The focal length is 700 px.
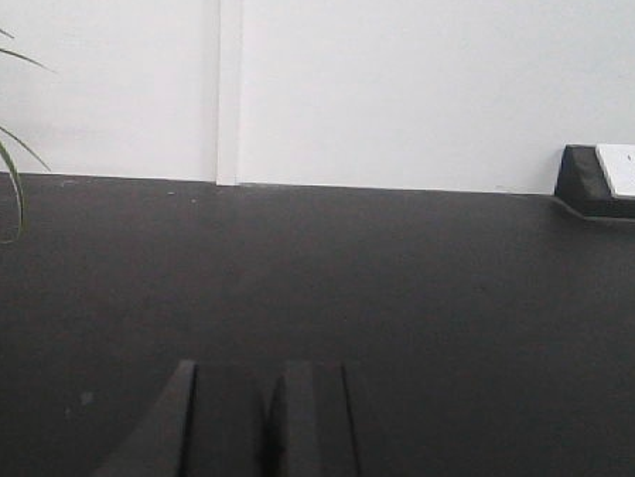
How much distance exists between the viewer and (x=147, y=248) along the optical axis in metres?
0.662

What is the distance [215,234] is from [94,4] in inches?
12.62

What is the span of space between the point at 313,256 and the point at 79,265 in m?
0.215

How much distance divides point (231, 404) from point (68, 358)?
0.397m

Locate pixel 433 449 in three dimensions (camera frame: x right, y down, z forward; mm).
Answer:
(66, 120, 406)

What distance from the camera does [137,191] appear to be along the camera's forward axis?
824mm

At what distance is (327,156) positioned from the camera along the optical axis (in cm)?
89.3

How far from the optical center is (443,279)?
0.647 meters

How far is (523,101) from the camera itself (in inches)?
35.26

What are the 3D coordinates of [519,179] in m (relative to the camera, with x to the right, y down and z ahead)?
(0.262, -0.077, 0.933)

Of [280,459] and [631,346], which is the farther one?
[631,346]

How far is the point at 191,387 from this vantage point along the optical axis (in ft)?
0.350

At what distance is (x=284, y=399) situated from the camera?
10.2cm

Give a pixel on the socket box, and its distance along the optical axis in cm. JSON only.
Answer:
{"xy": [634, 181], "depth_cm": 87.6}

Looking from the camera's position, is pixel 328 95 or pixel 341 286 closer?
pixel 341 286

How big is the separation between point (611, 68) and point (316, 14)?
1.220 feet

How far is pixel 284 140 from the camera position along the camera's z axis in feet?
2.889

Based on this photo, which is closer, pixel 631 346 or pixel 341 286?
pixel 631 346
